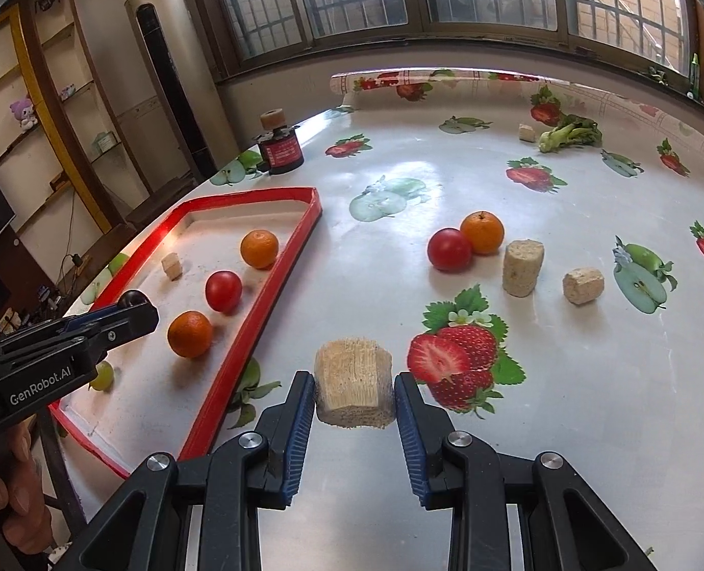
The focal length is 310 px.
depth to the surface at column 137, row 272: 301 millimeters
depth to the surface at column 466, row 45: 928 millimeters
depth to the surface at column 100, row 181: 1427 millimeters
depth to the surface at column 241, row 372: 196 millimeters
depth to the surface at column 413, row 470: 76 millimeters
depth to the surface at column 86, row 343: 100 millimeters
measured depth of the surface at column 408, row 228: 278 millimeters
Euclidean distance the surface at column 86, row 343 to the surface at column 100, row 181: 2099 millimeters
